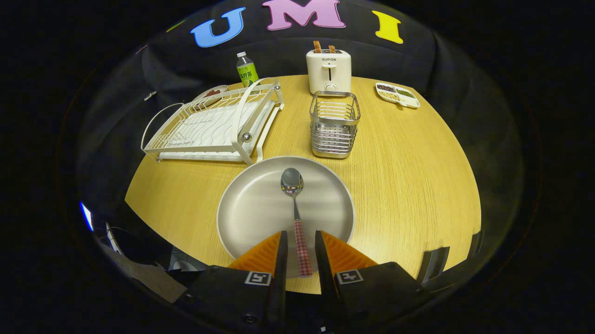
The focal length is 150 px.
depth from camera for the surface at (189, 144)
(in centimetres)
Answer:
35.1
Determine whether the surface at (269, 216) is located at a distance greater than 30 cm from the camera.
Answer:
No.
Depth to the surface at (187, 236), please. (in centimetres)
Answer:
21.2
